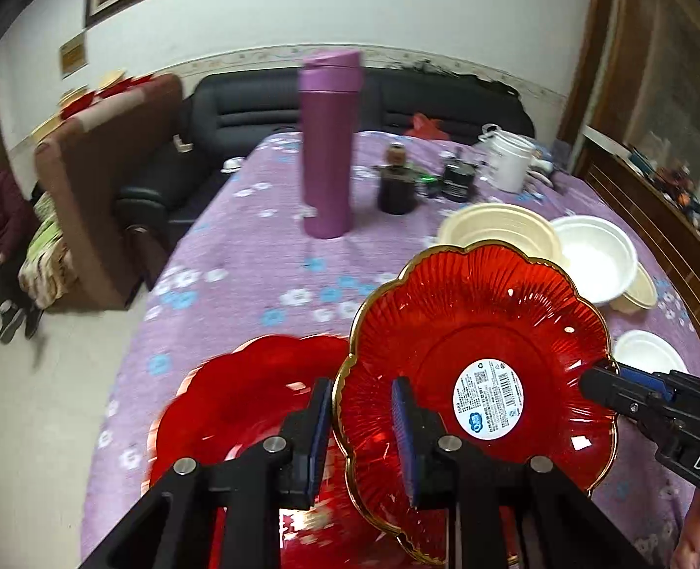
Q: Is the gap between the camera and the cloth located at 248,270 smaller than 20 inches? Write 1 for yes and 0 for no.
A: 1
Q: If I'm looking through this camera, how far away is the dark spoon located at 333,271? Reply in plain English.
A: I can't answer that: there isn't a dark spoon in the photo.
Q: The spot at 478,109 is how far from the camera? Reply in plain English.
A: In camera coordinates, the spot at 478,109 has a depth of 50.1 inches.
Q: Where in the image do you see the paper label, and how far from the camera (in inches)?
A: 489,399, 5.4 inches
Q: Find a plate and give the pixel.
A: 473,319
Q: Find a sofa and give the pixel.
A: 248,108
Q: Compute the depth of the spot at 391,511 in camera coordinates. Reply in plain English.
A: In camera coordinates, the spot at 391,511 has a depth of 3.6 inches.
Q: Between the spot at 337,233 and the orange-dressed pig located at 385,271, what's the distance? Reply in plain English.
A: This image doesn't seem to have an orange-dressed pig in it.
